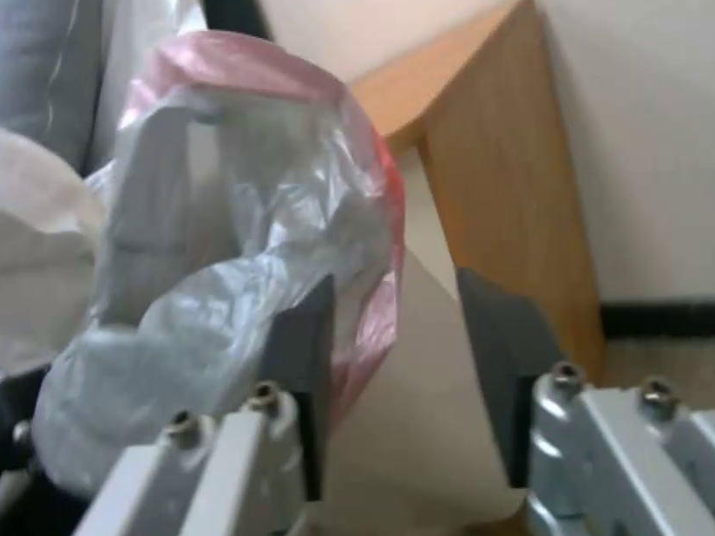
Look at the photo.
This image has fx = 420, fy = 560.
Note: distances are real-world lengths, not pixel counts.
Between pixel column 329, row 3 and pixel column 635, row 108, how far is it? 0.488 m
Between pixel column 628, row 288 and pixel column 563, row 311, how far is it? 0.181 m
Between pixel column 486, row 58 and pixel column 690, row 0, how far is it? 0.255 m
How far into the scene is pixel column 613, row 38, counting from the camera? 0.517 m
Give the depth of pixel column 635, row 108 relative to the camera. 0.537 m
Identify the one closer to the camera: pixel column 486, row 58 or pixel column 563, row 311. Pixel column 486, row 58
